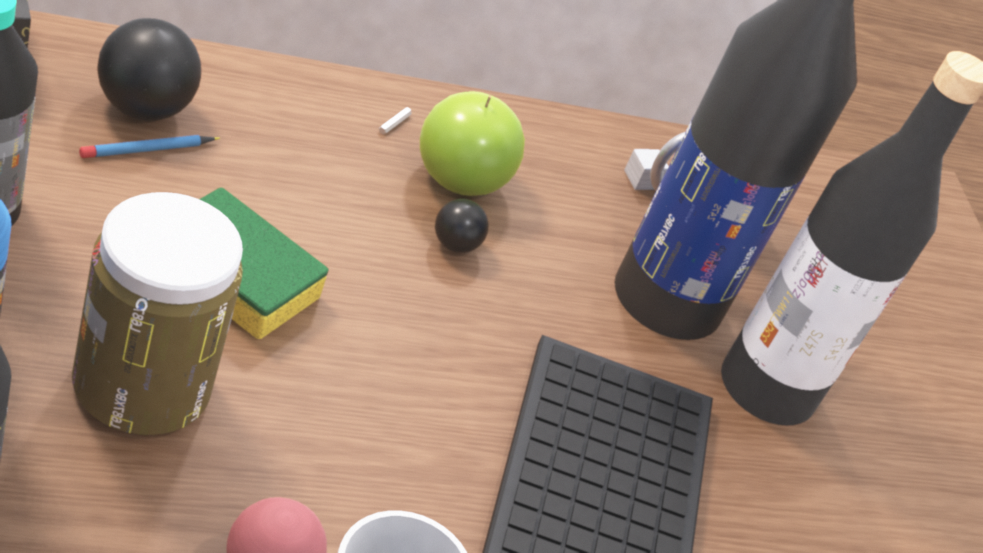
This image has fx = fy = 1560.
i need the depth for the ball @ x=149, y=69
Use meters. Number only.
1.102
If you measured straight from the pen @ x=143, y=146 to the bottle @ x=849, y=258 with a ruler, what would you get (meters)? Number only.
0.503
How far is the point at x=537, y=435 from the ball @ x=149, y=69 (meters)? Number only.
0.379
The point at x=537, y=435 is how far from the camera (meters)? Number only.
1.022
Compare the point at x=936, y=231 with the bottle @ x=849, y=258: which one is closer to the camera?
bottle @ x=849, y=258
